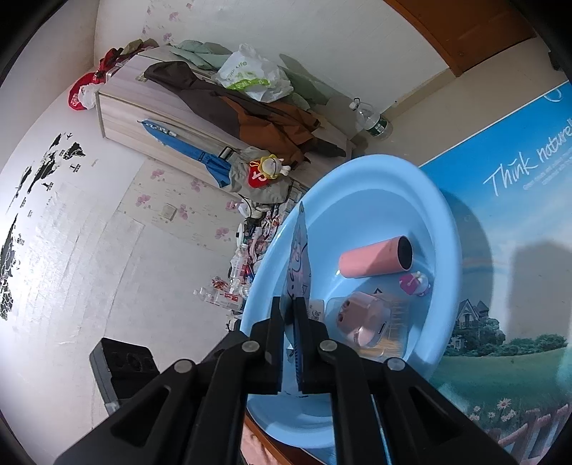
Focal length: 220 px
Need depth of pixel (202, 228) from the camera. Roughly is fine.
About 127 centimeters
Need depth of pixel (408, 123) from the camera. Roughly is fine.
About 107 centimeters
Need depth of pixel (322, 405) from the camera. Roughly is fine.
About 15 centimeters
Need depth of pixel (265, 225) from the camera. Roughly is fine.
About 112 centimeters
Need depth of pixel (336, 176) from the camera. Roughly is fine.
About 22 centimeters
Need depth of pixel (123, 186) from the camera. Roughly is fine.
About 105 centimeters
